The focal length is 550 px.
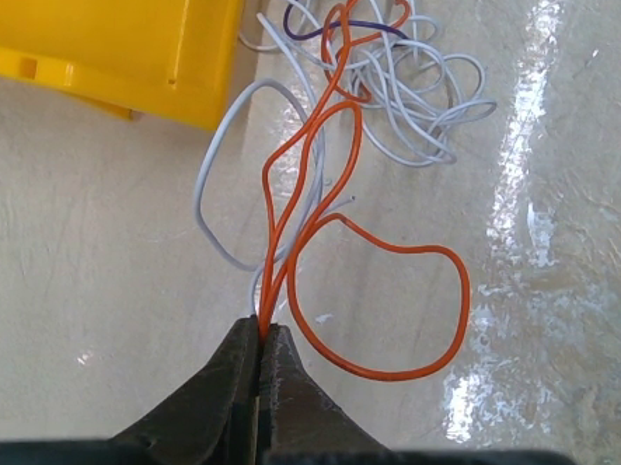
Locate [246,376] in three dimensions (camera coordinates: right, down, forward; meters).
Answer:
(-0.012, 0.027, 0.102)

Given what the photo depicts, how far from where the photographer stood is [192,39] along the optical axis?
21.8 centimetres

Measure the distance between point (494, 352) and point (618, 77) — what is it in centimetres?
13.1

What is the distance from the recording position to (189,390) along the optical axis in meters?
0.095

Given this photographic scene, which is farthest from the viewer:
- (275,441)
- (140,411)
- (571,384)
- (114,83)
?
(140,411)

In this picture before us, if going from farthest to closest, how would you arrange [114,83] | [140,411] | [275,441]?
1. [140,411]
2. [114,83]
3. [275,441]

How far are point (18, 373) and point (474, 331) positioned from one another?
0.224 m

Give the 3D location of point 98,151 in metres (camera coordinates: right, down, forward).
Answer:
(-0.104, -0.039, 0.265)

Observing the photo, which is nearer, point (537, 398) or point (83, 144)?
point (537, 398)

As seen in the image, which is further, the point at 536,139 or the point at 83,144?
the point at 83,144

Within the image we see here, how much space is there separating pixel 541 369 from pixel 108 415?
0.206 meters

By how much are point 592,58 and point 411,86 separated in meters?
0.078

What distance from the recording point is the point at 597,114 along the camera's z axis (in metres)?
0.241

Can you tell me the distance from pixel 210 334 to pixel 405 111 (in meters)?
0.138

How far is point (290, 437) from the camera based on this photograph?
75 mm

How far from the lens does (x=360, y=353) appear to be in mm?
251

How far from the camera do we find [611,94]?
241mm

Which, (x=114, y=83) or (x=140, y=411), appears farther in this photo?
(x=140, y=411)

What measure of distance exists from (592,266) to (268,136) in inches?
6.13

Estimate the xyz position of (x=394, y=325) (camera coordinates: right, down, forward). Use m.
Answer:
(0.038, 0.043, 0.250)

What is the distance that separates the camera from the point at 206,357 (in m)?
0.259

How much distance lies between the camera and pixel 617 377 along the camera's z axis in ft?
0.785

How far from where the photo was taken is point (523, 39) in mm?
245
